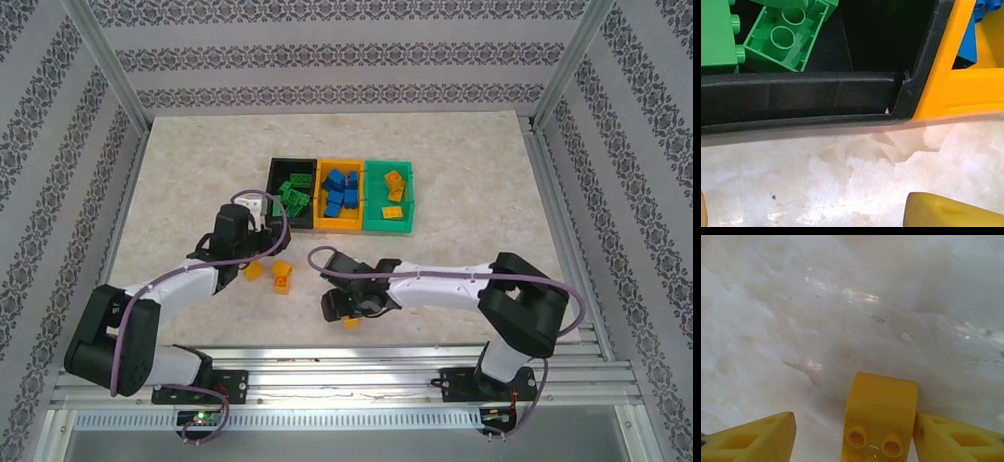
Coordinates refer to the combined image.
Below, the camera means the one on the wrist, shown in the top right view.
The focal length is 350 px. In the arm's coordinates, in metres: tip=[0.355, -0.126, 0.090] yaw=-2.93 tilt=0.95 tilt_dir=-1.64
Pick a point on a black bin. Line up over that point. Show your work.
Black bin: pixel (792, 99)
Where the gripper would land: (745, 223)
Gap right in the image ≈ 0.008 m
Gap up in the image ≈ 0.047 m
Image right, in the arm's axes = (cos(yaw), sin(yaw)) = (cos(-2.93), sin(-2.93)) = (-0.978, -0.210)
Image up, in the arm's axes = (-sin(yaw), cos(yaw)) = (0.210, -0.978)
Move = gap right × image right + gap up × image up = 0.008 × (-0.978, -0.210) + 0.047 × (0.210, -0.978) = (0.002, -0.048) m
Goal = tip + move = (0.355, -0.126) + (0.002, -0.048) = (0.357, -0.174) m
Length of the move = √(0.002² + (-0.048)²) = 0.048 m
Lined up to begin with (within 0.02 m)? 0.048 ≥ 0.02, so no
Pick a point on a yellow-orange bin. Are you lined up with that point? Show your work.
Yellow-orange bin: pixel (1000, 90)
Where the gripper would land: (745, 223)
Gap right in the image ≈ 0.130 m
Gap up in the image ≈ 0.070 m
Image right, in the arm's axes = (cos(yaw), sin(yaw)) = (cos(-2.93), sin(-2.93)) = (-0.978, -0.210)
Image up, in the arm's axes = (-sin(yaw), cos(yaw)) = (0.210, -0.978)
Move = gap right × image right + gap up × image up = 0.130 × (-0.978, -0.210) + 0.070 × (0.210, -0.978) = (-0.112, -0.096) m
Goal = tip + move = (0.355, -0.126) + (-0.112, -0.096) = (0.243, -0.222) m
Length of the move = √((-0.112)² + (-0.096)²) = 0.148 m
Lined up (within 0.02 m)? 0.148 ≥ 0.02, so no
